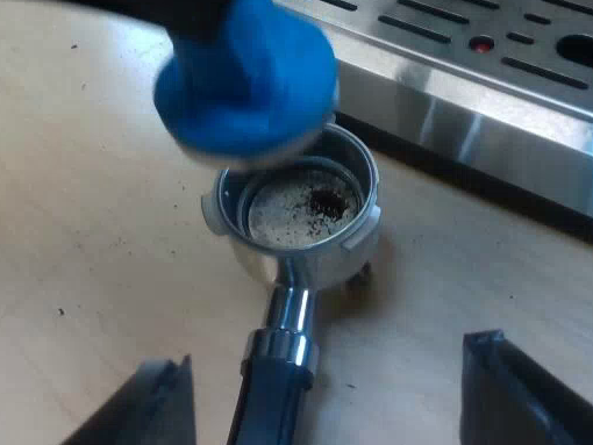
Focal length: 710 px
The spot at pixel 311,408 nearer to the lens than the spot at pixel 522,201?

Yes.

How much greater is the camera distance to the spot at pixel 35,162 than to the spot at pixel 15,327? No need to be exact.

Roughly 0.07 m.

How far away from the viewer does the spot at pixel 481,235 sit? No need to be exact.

Roughly 0.31 m.

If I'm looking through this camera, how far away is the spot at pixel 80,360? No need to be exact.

Roughly 0.29 m.

